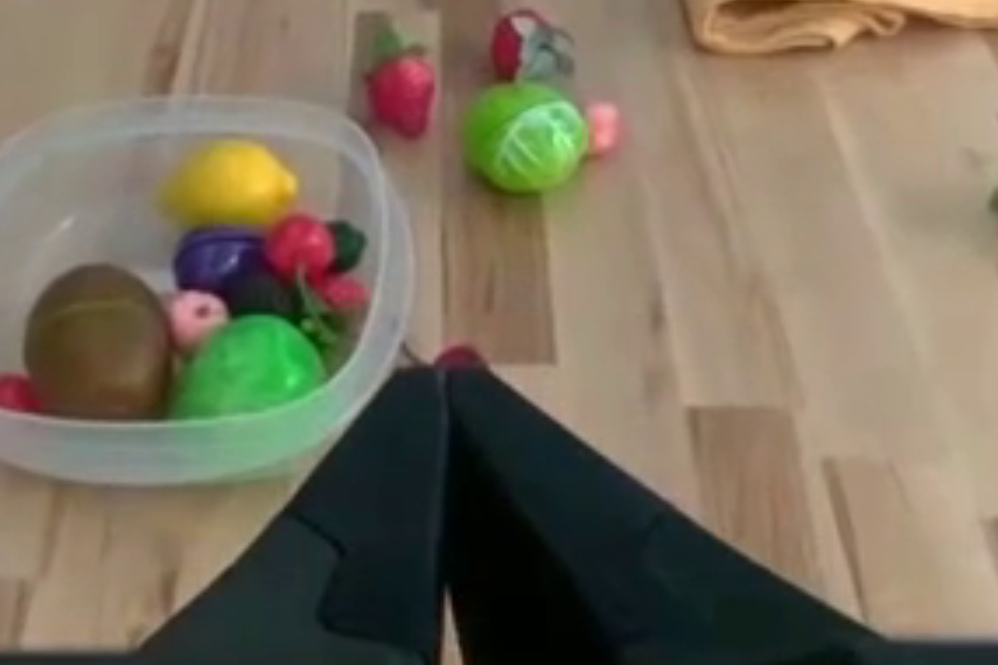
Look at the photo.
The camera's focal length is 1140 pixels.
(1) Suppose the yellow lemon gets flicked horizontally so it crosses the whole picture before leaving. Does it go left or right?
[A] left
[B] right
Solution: B
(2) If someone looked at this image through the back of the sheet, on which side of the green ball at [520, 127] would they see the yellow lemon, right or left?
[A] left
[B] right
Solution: B
